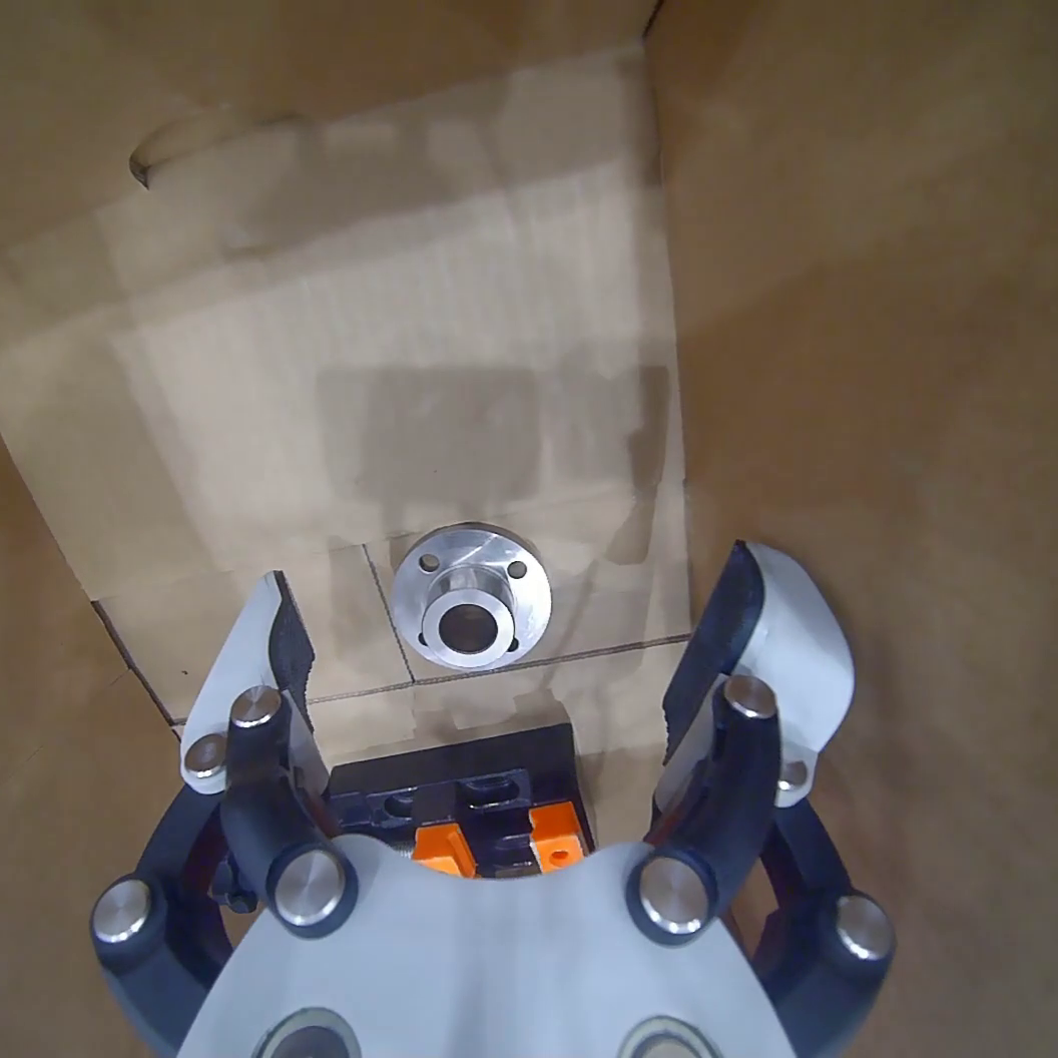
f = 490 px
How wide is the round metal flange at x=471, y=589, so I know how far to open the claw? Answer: 55 mm
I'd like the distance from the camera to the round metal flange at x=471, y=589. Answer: 162 mm
